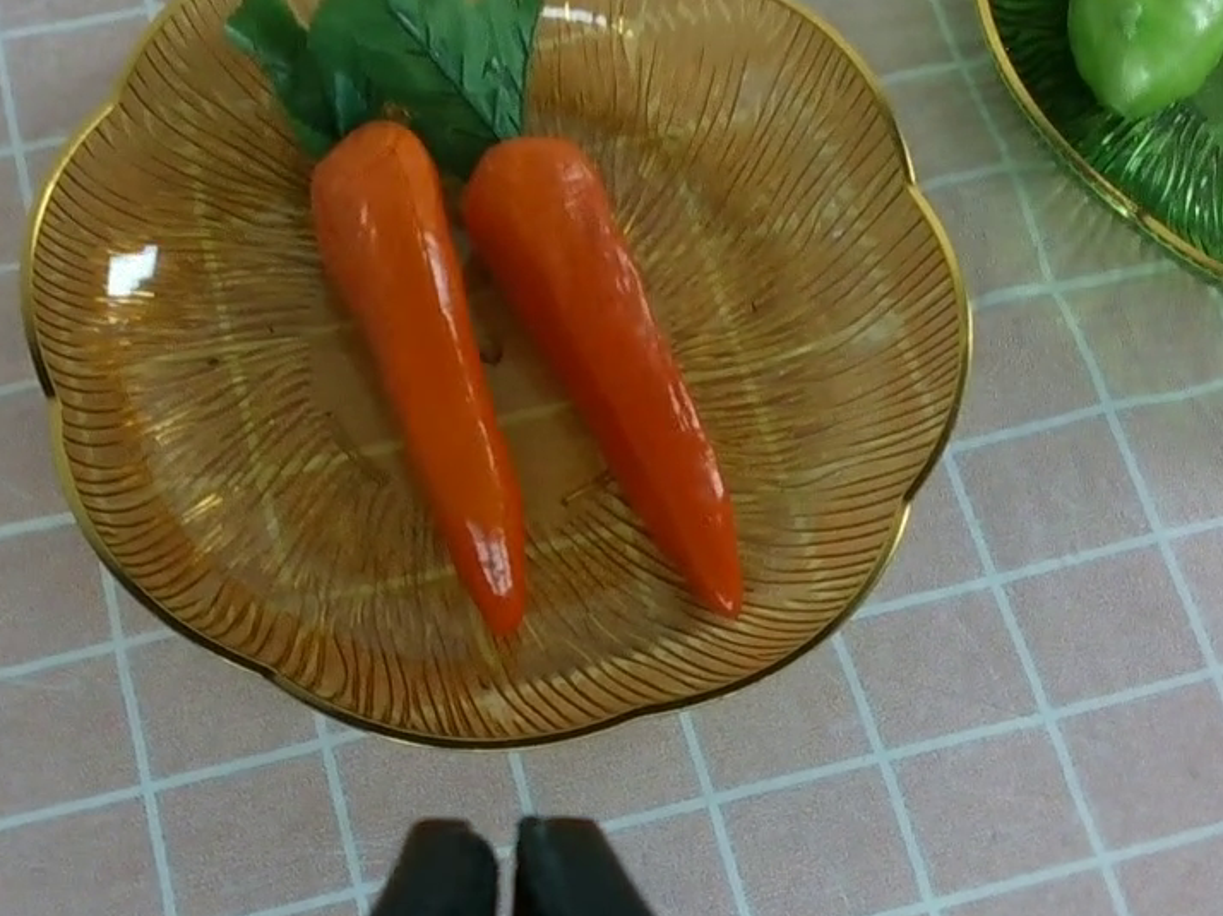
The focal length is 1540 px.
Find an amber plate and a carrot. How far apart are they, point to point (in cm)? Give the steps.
Amber plate: at (226, 444), depth ≈ 43.1 cm
Carrot: at (386, 247), depth ≈ 40.5 cm
Gap in the image plane ≈ 6.8 cm
Depth gap = 43.1 - 40.5 = 2.6 cm
Distance = sqrt(gap in the image plane^2 + depth gap^2) = sqrt(6.8^2 + 2.6^2) = 7.3 cm
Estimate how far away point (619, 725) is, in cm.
37.4
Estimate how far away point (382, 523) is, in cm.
42.7
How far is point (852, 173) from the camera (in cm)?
43.7
